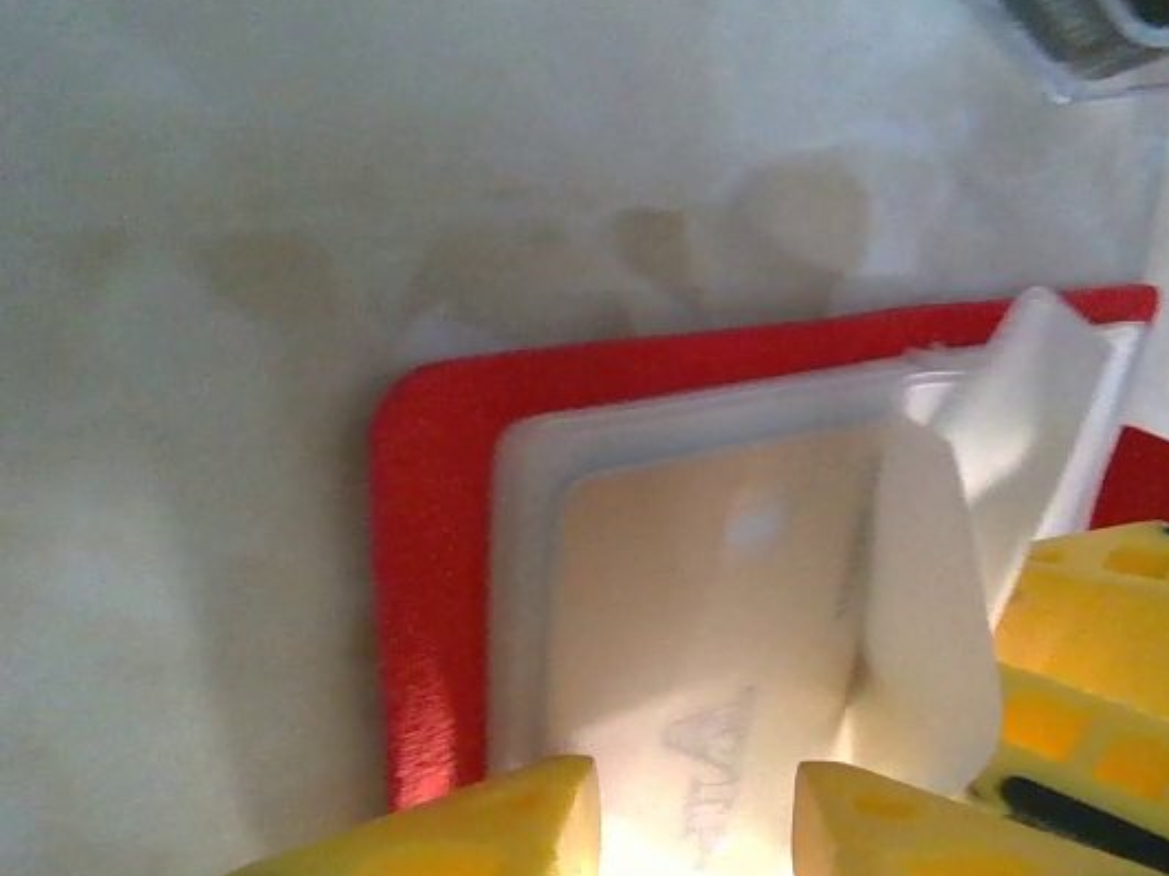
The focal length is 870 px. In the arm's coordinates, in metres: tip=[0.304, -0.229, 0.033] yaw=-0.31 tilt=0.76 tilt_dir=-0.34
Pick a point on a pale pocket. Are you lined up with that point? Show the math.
Pale pocket: pixel (705, 568)
Going straight down, the gripper lands at: (627, 745)
Gap right in the image ≈ 0.012 m
Gap up in the image ≈ 0.019 m
Image right, in the arm's axes = (cos(yaw), sin(yaw)) = (cos(-0.31), sin(-0.31)) = (0.952, -0.305)
Image up, in the arm's axes = (-sin(yaw), cos(yaw)) = (0.305, 0.952)
Move = gap right * image right + gap up * image up = 0.012 * (0.952, -0.305) + 0.019 * (0.305, 0.952) = (0.017, 0.014) m
New position = tip + move = (0.304, -0.229) + (0.017, 0.014) = (0.321, -0.215) m
Distance to move = sqrt(0.017^2 + 0.014^2) = 0.022 m
Lined up (within 0.02 m)? 0.022 >= 0.02, so no
